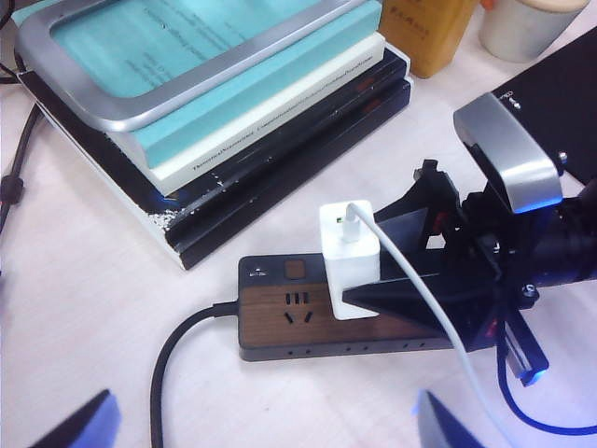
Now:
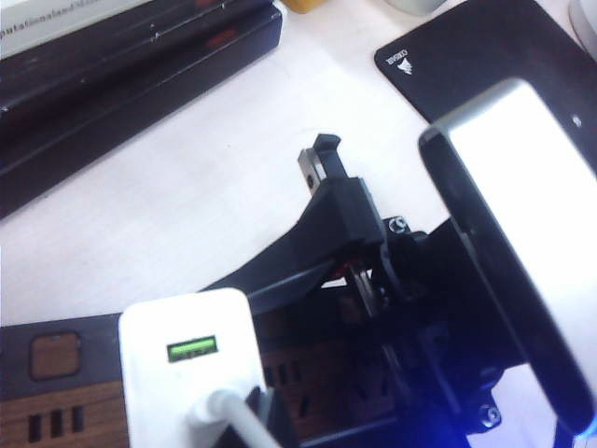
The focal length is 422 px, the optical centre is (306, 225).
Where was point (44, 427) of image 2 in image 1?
[292, 298]
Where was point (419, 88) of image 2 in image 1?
[523, 118]
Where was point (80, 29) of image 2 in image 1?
[299, 114]
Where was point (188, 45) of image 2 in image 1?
[352, 113]
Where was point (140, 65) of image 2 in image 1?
[327, 128]
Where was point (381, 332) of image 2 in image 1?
[463, 257]
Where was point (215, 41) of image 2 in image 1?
[367, 108]
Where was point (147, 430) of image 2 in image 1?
[345, 267]
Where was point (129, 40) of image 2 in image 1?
[322, 116]
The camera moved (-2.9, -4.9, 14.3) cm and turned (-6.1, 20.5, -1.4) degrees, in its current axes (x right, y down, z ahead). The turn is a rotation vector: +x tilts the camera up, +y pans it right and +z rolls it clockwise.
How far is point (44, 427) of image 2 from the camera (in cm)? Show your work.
Match in image 1: (292, 298)
Lens distortion: small
With the camera's turn undone = (292, 298) rotated by (6.1, -20.5, 1.4) degrees = (132, 254)
Parallax in y = 254 - 427 = -173 px
Pixels from centre = 254 - 225 = 29 px
Depth = (focal length * move down - pixels from centre * move ahead) / parallax = (422 * (-4.9) - 29 * 14.3) / (-173) = (-2067.8 - 414.7) / (-173) = -2482.5 / (-173) = 14.3 cm
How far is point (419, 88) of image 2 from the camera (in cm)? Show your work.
Match in image 1: (523, 118)
Lens distortion: small
With the camera's turn undone = (523, 118) rotated by (6.1, -20.5, 1.4) degrees = (362, 86)
Parallax in x = 362 - 419 = -57 px
Pixels from centre = 362 - 306 = 56 px
Depth = (focal length * move right - pixels from centre * move ahead) / parallax = (422 * (-2.9) - 56 * 14.3) / (-57) = (-1223.8 - 800.8) / (-57) = -2024.6 / (-57) = 35.5 cm
